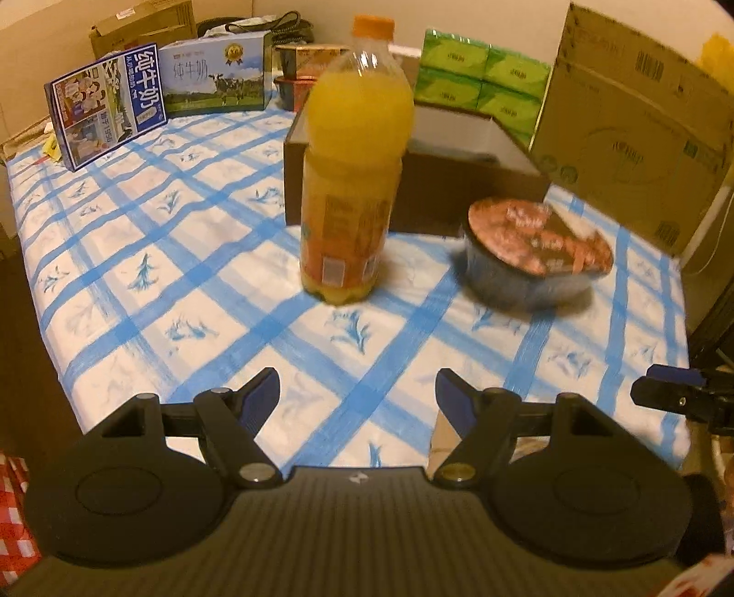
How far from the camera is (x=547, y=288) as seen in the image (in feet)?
1.075

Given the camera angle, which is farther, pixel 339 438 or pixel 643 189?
pixel 643 189

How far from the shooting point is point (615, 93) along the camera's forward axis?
1.389 feet

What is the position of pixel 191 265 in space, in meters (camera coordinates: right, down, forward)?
(-0.199, -0.030, 0.378)

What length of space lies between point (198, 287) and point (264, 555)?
0.361 metres

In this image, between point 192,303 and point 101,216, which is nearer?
point 192,303

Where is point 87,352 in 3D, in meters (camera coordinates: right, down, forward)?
(-0.288, 0.065, 0.277)

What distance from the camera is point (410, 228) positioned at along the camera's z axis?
44.9 cm

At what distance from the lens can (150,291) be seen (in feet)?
1.130

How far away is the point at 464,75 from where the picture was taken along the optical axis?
1.874ft

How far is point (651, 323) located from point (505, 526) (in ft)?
1.808

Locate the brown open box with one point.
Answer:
(473, 152)

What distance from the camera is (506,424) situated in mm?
79

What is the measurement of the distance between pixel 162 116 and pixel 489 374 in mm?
893

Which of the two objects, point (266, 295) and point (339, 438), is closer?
point (339, 438)

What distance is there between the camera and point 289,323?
34.1 cm

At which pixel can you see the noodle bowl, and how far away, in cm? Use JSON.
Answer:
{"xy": [535, 250], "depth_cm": 32.1}

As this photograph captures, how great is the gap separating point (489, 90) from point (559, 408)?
69.7cm

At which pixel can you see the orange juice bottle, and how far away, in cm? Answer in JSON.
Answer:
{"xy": [351, 161], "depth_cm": 25.2}

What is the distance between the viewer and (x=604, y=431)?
6.7 cm
